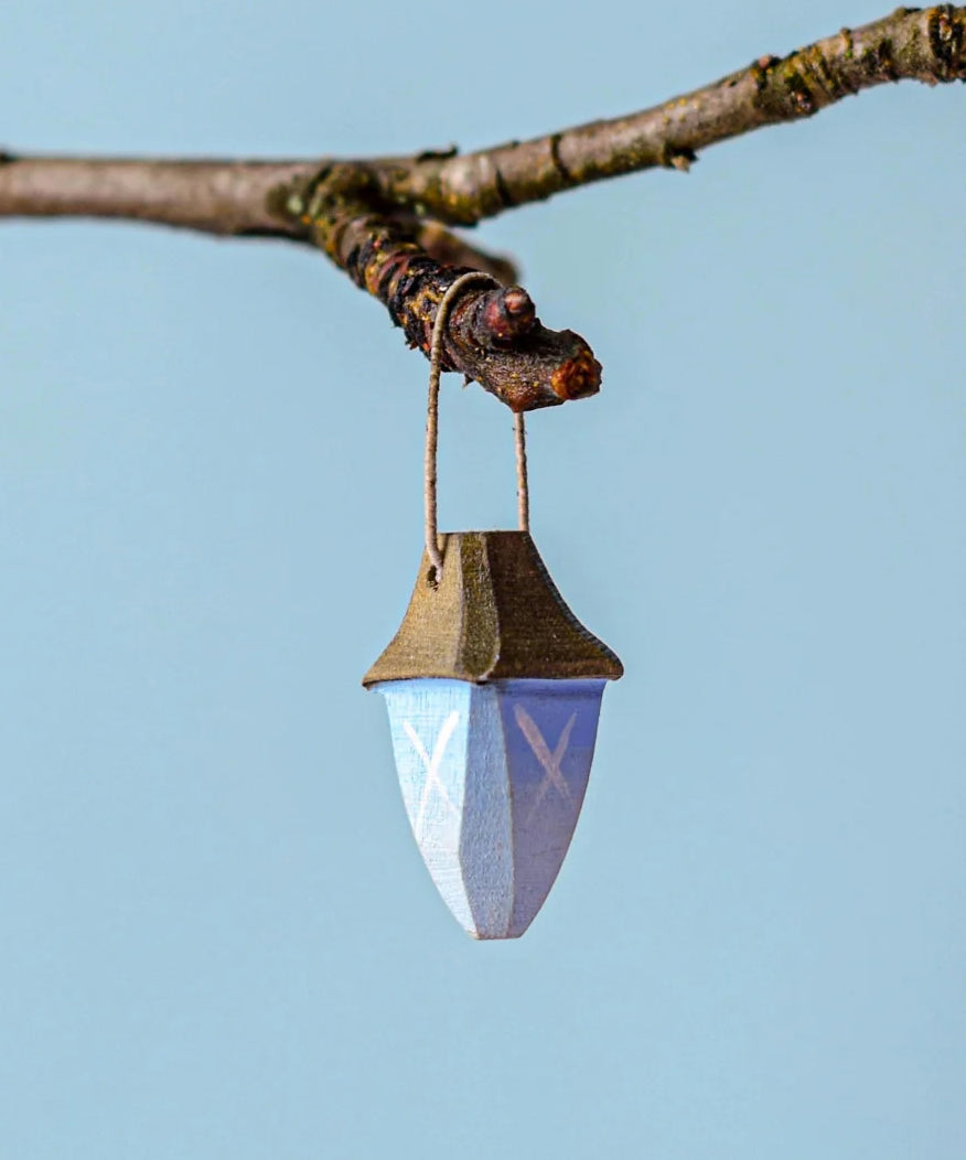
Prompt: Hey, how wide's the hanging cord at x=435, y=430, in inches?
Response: 0.4 in

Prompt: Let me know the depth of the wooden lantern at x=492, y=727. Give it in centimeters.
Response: 30.7 cm

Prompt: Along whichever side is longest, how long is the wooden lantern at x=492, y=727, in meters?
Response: 0.045 m

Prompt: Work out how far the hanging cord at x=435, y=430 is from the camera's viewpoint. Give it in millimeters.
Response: 315 mm

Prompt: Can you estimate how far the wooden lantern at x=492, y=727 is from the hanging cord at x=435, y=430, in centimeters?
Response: 3.5 cm

